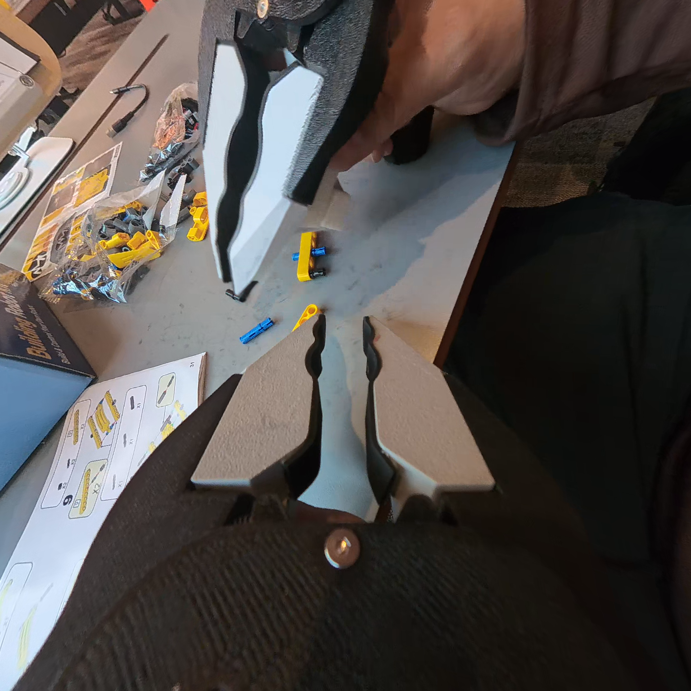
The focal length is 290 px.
**Range to point 676,636?**
14.4 centimeters from the camera.

**Camera-to-point 0,596 range?**
The camera is 16.4 centimeters from point 0,596.

**Point 543,236 and point 272,461: which is further from the camera?**
My answer is point 543,236.

**Which lies at the greater depth: point 98,348 or point 246,76?**
Point 98,348, it's more distant.

**How far is point 98,348 to point 246,76?**
My estimate is 23.2 centimeters.

**Please tell me the depth of point 203,352 as seen from the camera.**
Looks like 19.8 centimeters.

**Based on this photo, what's the distance between point 0,596 and point 203,352?**
Around 17.3 centimeters, point to point.

